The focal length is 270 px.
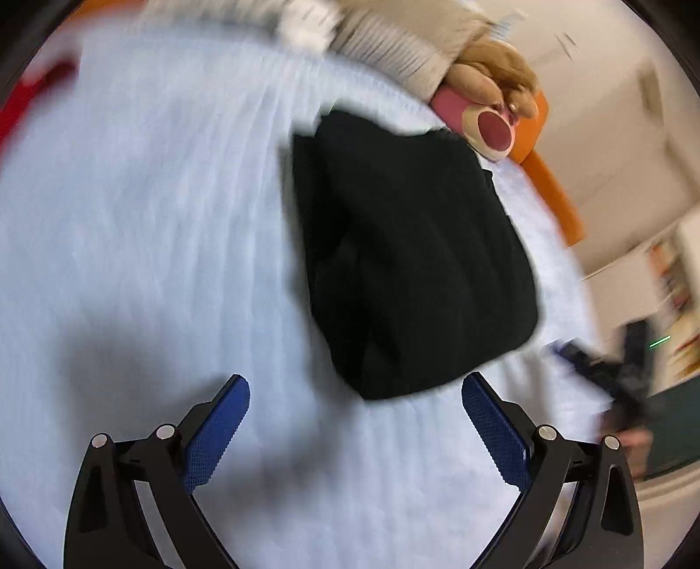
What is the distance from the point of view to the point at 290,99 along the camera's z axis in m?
0.273

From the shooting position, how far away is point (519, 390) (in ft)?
0.907

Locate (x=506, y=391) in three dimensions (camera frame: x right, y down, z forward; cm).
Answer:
(17.5, 10.2, 25.8)

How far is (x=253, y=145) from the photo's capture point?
20.7 centimetres

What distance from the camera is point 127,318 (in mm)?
115

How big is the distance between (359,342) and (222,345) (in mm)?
83

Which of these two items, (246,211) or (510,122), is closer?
(246,211)

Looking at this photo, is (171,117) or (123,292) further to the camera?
(171,117)

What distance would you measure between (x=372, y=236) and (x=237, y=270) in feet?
0.288

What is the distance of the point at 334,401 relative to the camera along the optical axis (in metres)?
0.159

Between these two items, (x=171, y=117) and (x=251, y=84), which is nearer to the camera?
(x=171, y=117)

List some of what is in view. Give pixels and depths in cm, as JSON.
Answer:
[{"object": "black garment", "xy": [416, 258], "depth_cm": 15.5}, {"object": "light blue bed", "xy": [153, 219], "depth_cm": 14.4}]

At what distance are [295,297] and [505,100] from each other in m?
0.891

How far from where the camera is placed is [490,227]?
21.2cm

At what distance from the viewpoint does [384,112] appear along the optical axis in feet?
1.310

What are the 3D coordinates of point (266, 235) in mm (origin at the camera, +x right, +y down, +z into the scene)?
(-62, -47, 181)

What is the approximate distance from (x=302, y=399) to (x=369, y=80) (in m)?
0.668

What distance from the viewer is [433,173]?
0.676 ft
